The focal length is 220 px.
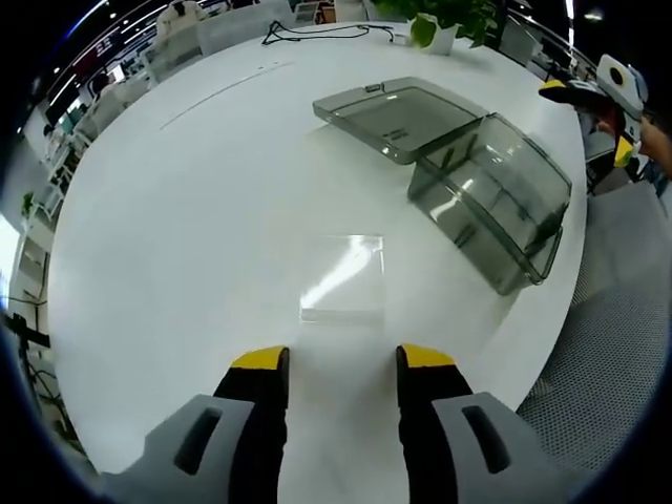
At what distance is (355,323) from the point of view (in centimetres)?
12.8

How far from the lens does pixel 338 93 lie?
183mm

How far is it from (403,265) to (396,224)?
0.031 meters

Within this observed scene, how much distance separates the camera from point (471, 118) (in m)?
0.181

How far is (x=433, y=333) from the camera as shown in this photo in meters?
0.123

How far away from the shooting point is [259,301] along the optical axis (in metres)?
0.133

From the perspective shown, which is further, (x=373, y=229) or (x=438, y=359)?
(x=373, y=229)

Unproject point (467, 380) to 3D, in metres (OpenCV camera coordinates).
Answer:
(0.083, 0.085, 0.109)

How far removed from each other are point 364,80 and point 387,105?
0.133m

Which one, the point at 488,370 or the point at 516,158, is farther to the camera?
the point at 516,158

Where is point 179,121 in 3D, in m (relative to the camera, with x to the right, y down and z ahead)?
(-0.268, -0.215, 0.245)

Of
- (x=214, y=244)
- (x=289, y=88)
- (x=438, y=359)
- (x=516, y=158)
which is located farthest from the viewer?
(x=289, y=88)

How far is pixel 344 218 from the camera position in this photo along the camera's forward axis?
15.7 centimetres

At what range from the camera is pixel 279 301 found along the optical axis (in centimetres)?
13.3

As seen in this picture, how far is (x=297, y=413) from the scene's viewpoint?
10.4 centimetres

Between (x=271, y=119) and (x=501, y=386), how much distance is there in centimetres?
33.6

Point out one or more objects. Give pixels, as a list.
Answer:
- clear divider (342,278)

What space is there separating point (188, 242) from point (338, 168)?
0.141 metres
